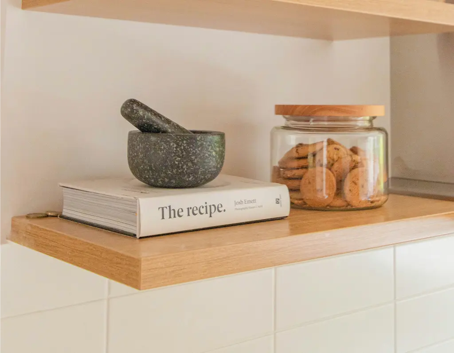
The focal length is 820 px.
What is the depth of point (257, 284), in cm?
135.3
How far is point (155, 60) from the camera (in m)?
1.22
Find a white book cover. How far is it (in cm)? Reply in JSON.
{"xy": [178, 203], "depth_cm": 100.4}
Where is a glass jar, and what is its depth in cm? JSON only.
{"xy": [331, 157], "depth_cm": 117.6}
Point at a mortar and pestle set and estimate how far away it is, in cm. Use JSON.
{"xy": [170, 149], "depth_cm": 105.0}
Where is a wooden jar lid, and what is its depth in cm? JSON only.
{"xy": [330, 110], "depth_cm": 118.1}
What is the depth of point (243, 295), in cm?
133.4
